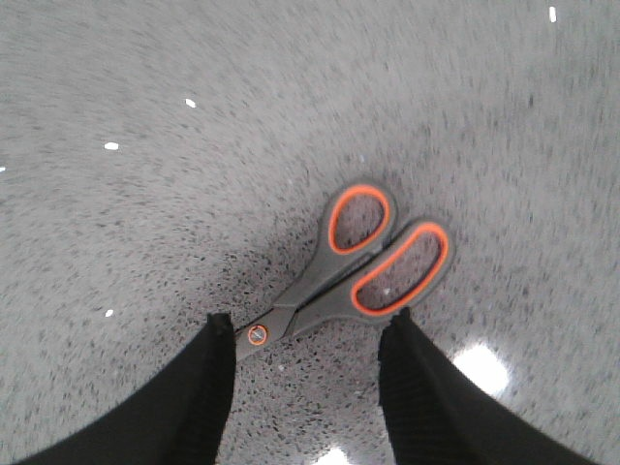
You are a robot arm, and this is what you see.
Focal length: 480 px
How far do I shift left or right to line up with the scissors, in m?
0.009 meters right
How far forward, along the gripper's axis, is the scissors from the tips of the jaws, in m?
~0.136 meters
